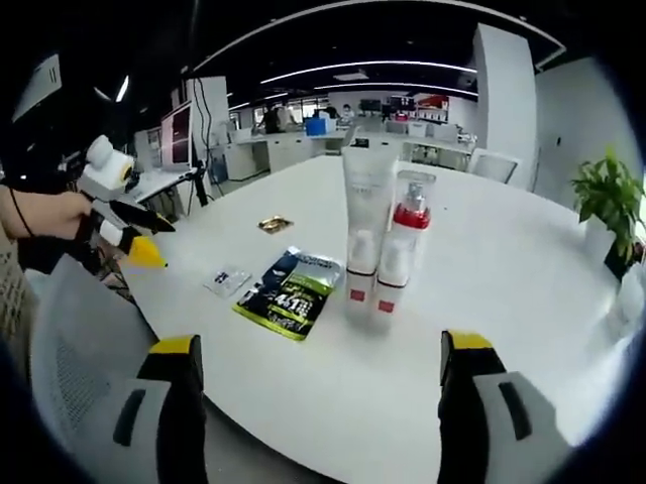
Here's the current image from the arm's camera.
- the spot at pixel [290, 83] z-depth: 438 centimeters
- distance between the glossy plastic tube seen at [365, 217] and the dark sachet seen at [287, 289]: 15 centimeters
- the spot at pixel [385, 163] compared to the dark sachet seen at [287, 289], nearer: the spot at pixel [385, 163]
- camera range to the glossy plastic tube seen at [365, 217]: 23 centimeters
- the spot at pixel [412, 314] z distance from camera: 25 centimeters
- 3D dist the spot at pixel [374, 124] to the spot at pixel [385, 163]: 469 centimeters
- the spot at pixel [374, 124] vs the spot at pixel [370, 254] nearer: the spot at pixel [370, 254]
